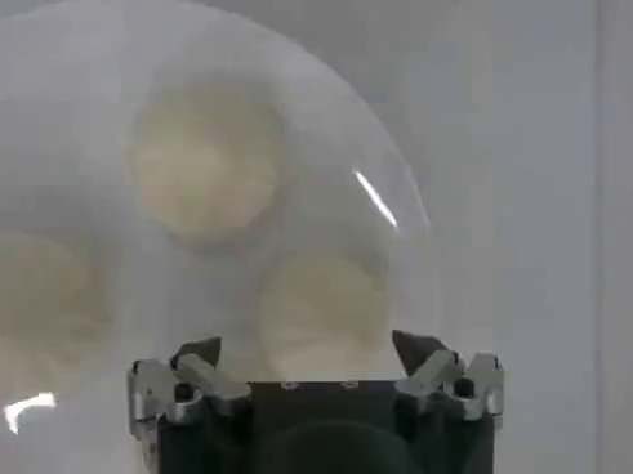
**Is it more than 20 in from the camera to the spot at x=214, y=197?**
no

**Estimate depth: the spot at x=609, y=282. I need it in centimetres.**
about 35.8 cm

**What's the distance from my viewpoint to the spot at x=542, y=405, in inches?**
about 13.0 in

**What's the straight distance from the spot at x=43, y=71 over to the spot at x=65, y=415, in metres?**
about 0.168 m

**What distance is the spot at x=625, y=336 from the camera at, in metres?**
about 0.346 m

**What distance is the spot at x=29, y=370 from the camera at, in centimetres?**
about 19.2 cm

